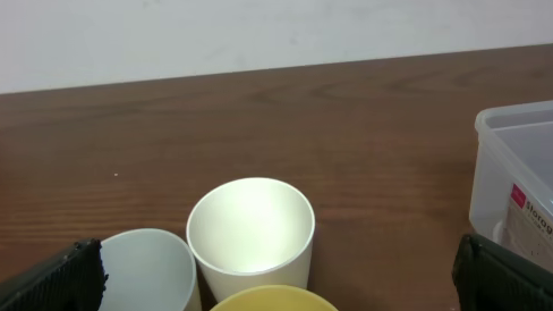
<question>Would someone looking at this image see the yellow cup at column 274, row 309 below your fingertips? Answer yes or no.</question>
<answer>Yes</answer>
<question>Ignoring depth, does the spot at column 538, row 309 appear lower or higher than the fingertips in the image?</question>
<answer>Lower</answer>
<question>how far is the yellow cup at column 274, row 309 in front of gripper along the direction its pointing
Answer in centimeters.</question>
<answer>~5.3 centimeters</answer>
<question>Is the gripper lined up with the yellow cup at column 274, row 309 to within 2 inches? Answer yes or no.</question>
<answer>No</answer>
